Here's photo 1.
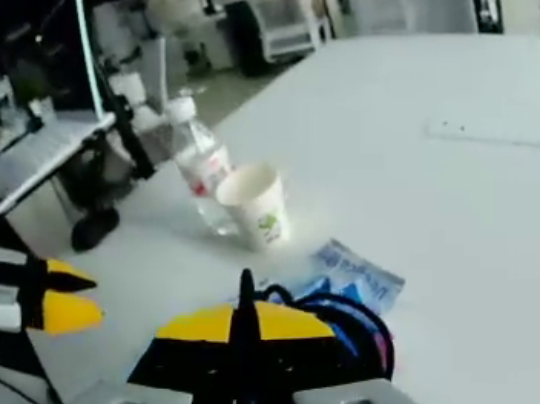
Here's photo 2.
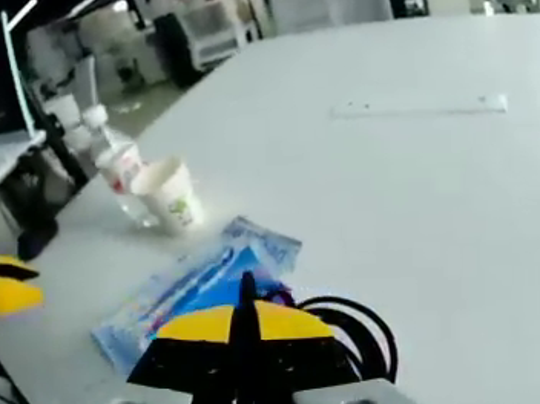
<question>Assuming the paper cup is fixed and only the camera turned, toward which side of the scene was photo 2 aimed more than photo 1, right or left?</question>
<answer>right</answer>
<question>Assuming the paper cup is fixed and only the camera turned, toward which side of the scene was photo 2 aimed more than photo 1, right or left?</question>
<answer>right</answer>
